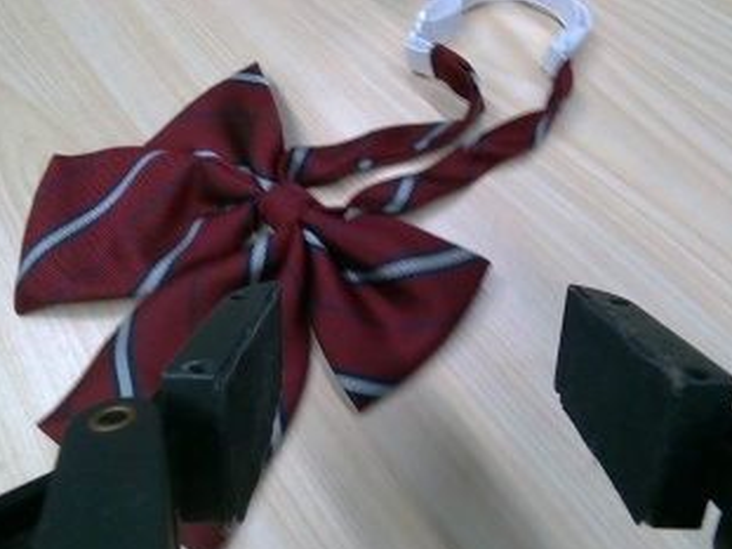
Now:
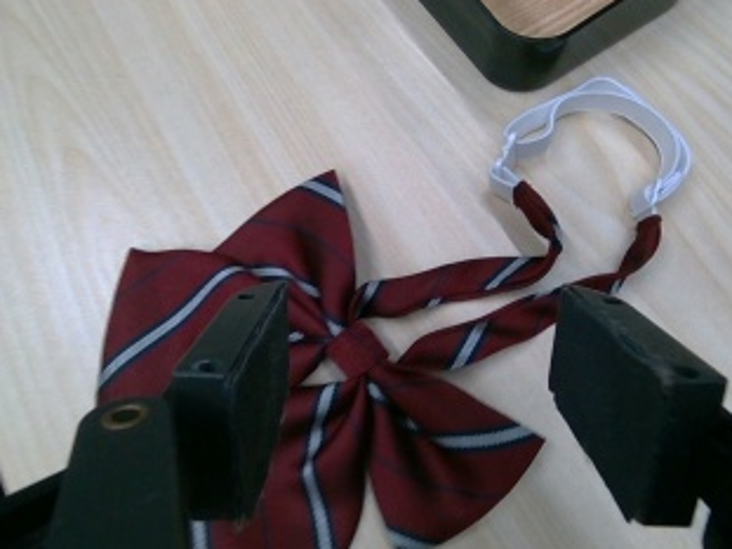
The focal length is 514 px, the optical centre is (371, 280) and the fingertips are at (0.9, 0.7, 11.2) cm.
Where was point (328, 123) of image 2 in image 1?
[251, 37]
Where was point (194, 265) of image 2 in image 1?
[120, 159]
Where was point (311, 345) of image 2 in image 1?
[243, 204]
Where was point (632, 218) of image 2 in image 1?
[548, 78]
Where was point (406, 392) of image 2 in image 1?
[343, 231]
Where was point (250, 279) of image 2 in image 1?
[178, 160]
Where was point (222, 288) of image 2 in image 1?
[150, 169]
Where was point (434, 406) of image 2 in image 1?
[374, 240]
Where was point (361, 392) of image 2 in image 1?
[297, 239]
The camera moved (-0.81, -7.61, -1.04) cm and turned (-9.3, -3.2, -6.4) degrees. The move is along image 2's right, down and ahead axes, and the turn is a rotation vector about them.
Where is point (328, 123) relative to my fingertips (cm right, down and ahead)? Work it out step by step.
In image 1: (251, 37)
Lens distortion: small
With the camera's turn undone = (251, 37) rotated by (9.3, 3.2, 6.4) degrees = (306, -83)
Shift in y = -83 − 123 = -206 px
Pixels from centre = -83 − 280 = -363 px
Depth = (focal length × move down − pixels from centre × move ahead) ÷ shift = (514 × (-7.61) − (-363) × (-1.04)) ÷ (-206) = (-3911.54 − 377.52) ÷ (-206) = -4289.06 ÷ (-206) = 20.8 cm
Right of the camera = (x − centre x) × depth ÷ focal length = (328 − 371) × 20.8 ÷ 514 = -1.7 cm
Down from the camera = (y − centre y) × depth ÷ focal length = (123 − 280) × 20.8 ÷ 514 = -6.4 cm
Offset = (right, down, depth) − fingertips = (-1.7, -6.4, 20.8) − (0.9, 0.7, 11.2) = (-2.6, -7.1, 9.6) cm
Between the fingers? no
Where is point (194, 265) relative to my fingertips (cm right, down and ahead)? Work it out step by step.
In image 1: (120, 159)
Lens distortion: small
With the camera's turn undone = (120, 159) rotated by (9.3, 3.2, 6.4) degrees = (162, 44)
Shift in y = 44 − 265 = -221 px
Pixels from centre = 44 − 280 = -236 px
Depth = (focal length × move down − pixels from centre × move ahead) ÷ shift = (514 × (-7.61) − (-236) × (-1.04)) ÷ (-221) = (-3911.54 − 245.44) ÷ (-221) = -4156.98 ÷ (-221) = 18.8 cm
Right of the camera = (x − centre x) × depth ÷ focal length = (194 − 371) × 18.8 ÷ 514 = -6.5 cm
Down from the camera = (y − centre y) × depth ÷ focal length = (265 − 280) × 18.8 ÷ 514 = -0.5 cm
Offset = (right, down, depth) − fingertips = (-6.5, -0.5, 18.8) − (0.9, 0.7, 11.2) = (-7.4, -1.2, 7.6) cm
Between the fingers? no
